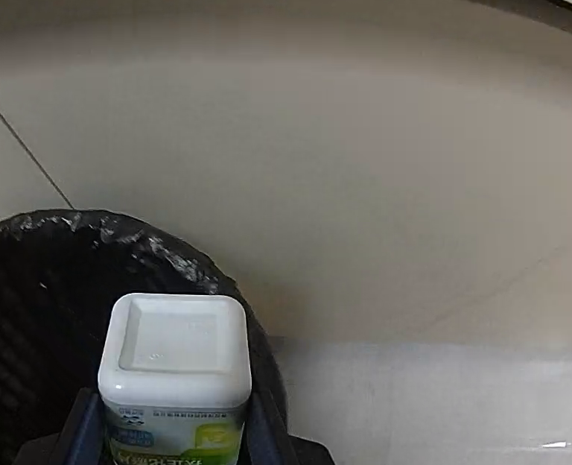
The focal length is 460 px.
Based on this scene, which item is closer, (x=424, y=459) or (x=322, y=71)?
(x=322, y=71)

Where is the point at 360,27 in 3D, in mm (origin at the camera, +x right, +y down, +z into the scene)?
(30, -75, 156)

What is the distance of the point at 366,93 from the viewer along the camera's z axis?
0.626ft

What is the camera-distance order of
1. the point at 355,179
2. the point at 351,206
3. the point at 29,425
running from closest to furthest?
the point at 355,179
the point at 351,206
the point at 29,425

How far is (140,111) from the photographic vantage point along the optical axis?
0.20 meters

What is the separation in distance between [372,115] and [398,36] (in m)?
0.05

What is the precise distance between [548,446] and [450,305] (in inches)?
24.90

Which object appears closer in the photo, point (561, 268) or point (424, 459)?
point (561, 268)

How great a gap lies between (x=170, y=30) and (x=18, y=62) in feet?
0.23

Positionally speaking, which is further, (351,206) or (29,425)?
(29,425)

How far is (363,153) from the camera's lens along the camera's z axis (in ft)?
0.76

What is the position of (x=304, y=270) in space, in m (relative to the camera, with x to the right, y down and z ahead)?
(0.017, 0.033, 0.405)

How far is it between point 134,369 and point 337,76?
0.14 m

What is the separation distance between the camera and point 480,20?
0.14 m

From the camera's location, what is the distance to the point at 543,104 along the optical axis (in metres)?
0.18

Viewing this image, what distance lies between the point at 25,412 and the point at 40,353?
6.9cm

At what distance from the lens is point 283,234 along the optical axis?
1.093 ft

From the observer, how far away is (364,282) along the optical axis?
424 mm

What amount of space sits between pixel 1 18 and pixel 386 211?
9.35 inches

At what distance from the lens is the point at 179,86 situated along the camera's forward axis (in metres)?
0.19

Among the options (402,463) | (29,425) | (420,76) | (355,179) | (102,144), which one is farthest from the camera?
(402,463)

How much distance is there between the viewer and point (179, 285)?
0.25m

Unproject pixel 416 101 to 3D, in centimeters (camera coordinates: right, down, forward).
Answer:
(5.9, -5.8, 19.2)
